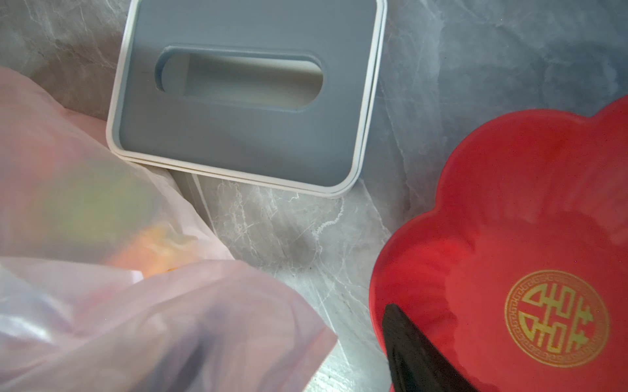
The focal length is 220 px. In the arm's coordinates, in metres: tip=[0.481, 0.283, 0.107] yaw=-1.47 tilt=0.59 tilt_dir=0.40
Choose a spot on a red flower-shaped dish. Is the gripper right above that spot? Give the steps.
Red flower-shaped dish: at (504, 271)
Where the gripper would land: (325, 264)
Offset right in the picture ≈ 0.131 m
Offset up in the picture ≈ 0.000 m
Picture right, in the arm's axes = (cos(yaw), sin(yaw)) = (cos(-1.47), sin(-1.47)) = (0.101, -0.995)
Picture up, in the arm's axes = (-sin(yaw), cos(yaw)) = (0.995, 0.101)
Move = offset right · picture right + offset up · picture up = 0.131 · (0.101, -0.995) + 0.000 · (0.995, 0.101) = (0.013, -0.130) m
Target = tip + move = (0.481, 0.283) + (0.013, -0.130) = (0.494, 0.153) m
Distance to move = √(0.013² + (-0.130)²) = 0.131 m
Lined up (within 0.02 m)? 0.131 ≥ 0.02, so no
